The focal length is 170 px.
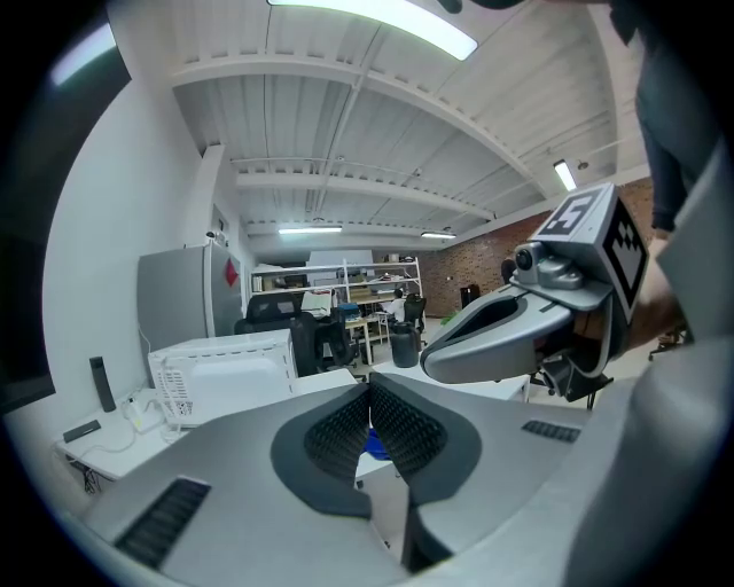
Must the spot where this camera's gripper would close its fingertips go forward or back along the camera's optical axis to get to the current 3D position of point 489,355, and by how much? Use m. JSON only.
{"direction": "back", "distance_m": 0.020}

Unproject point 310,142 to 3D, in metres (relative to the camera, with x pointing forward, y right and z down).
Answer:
(1.579, -0.678, -1.708)

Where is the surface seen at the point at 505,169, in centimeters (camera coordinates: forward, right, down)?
(210.8, 230.2, -205.8)

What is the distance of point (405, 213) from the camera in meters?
3.825

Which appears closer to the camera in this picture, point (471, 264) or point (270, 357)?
point (270, 357)

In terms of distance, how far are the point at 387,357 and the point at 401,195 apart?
292.3 centimetres

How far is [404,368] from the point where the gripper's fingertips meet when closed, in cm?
78.3

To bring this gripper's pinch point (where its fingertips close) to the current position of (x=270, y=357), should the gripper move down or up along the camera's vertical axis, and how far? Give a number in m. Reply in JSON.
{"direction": "down", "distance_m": 0.133}

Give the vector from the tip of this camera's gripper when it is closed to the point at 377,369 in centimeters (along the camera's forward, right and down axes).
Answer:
(72.1, 3.7, 35.1)

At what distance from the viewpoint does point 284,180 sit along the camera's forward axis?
6.570 ft

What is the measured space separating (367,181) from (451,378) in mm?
2999

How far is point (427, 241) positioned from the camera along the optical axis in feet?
17.148

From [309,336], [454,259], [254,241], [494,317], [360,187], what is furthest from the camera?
[454,259]

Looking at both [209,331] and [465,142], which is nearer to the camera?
[209,331]

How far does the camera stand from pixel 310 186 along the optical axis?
7.141 feet

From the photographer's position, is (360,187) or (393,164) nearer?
(393,164)

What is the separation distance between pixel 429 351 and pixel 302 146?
2429 millimetres

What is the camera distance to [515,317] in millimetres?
98

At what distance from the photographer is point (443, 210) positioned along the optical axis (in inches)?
145.11

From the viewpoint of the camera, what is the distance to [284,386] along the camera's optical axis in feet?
1.407

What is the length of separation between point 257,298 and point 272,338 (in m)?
0.700

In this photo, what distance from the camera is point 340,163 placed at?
6.716 feet

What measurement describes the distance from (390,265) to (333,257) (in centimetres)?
154.1

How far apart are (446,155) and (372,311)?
11.231ft

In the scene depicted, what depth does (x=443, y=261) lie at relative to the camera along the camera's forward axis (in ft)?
18.287

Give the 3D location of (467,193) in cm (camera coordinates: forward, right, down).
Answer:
(299.4, 201.3, -199.8)

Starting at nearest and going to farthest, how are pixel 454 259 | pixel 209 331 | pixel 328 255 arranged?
1. pixel 209 331
2. pixel 328 255
3. pixel 454 259
